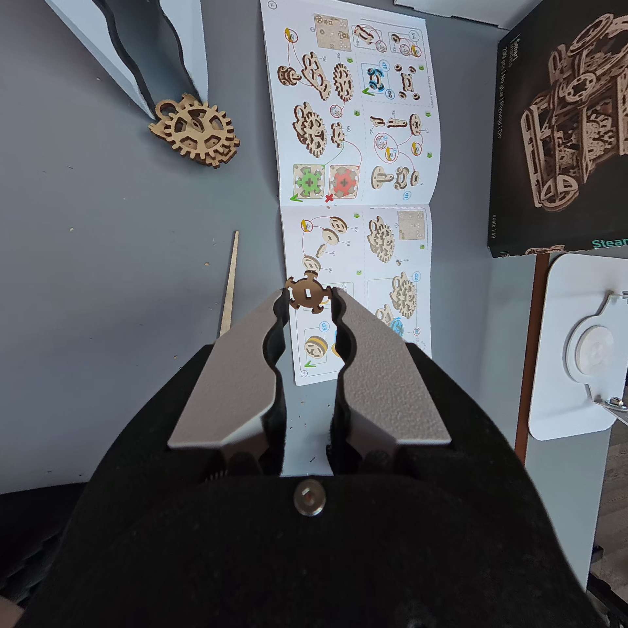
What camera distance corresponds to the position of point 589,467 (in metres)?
0.364

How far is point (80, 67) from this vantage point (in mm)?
169

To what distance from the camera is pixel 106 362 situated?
19.3 cm

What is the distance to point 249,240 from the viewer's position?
0.210 metres

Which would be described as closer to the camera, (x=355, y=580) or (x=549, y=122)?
(x=355, y=580)

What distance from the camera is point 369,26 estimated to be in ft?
0.698

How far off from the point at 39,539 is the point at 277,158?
0.313 m

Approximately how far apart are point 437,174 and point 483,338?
0.577 feet

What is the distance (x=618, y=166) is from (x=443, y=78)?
0.156 meters

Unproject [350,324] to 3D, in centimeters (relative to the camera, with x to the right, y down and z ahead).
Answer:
(1.5, 0.4, 10.5)

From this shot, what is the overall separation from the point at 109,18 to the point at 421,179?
226mm

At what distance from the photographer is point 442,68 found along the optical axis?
0.236 meters

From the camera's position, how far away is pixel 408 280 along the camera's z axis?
252mm

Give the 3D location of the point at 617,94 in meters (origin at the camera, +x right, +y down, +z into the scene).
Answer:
(0.199, -0.144, 0.173)

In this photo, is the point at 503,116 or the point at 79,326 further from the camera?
the point at 503,116

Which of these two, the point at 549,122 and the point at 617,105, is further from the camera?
the point at 549,122

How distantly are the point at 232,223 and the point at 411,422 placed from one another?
0.191 m

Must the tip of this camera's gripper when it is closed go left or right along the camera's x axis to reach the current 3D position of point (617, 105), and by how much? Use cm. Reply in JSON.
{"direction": "right", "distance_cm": 20.1}

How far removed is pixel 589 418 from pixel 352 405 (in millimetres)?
458

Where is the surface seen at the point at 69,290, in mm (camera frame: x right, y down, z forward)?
(-168, -16, 182)

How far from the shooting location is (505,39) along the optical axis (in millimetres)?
241

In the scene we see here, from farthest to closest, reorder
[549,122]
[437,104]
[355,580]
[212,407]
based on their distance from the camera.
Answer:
1. [437,104]
2. [549,122]
3. [212,407]
4. [355,580]

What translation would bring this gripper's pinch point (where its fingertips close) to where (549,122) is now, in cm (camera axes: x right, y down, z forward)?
(19.0, -14.0, 5.8)

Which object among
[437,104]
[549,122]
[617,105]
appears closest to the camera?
[617,105]

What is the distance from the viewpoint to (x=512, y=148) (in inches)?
9.52

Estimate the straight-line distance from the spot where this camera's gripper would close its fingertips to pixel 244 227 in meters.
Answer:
0.094

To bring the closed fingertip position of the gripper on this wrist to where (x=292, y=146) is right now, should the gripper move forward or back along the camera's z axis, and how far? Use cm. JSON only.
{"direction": "forward", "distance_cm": 4.2}
